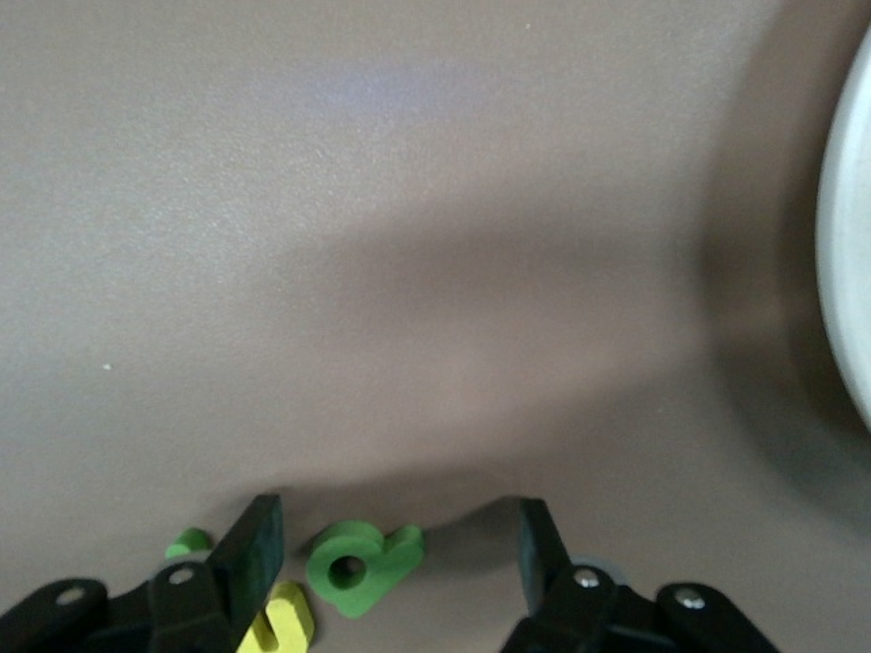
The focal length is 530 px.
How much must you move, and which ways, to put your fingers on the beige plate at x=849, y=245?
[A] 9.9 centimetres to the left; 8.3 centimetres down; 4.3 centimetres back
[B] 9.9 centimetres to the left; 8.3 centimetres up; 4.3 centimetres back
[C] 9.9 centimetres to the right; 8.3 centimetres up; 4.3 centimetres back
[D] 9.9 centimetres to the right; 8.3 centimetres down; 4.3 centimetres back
C
